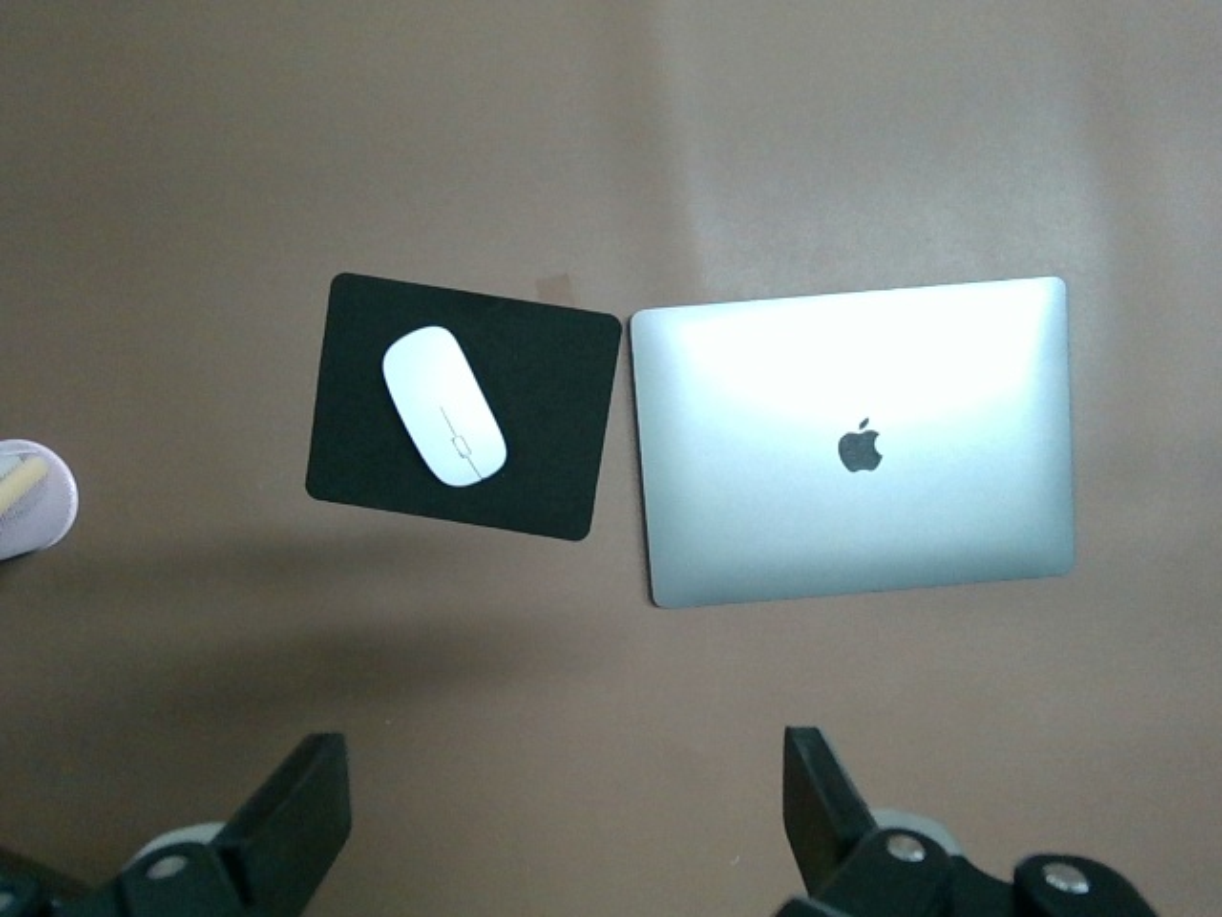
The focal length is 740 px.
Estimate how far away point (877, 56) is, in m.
0.50
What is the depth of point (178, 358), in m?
0.52
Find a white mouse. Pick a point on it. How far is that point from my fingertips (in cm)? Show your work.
Where the fingertips would meet: pixel (570, 746), depth ≈ 16.4 cm
White mouse: pixel (443, 409), depth ≈ 50.3 cm
Forward = object depth - fingertip depth = 50.3 - 16.4 = 33.9 cm
Right of the fingertips ≈ -10.7 cm
Down from the fingertips ≈ -10.1 cm
Total distance = sqrt(forward^2 + right^2 + down^2) = sqrt(33.9^2 + (-10.7)^2 + (-10.1)^2) = 37.0 cm
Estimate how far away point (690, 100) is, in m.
0.50
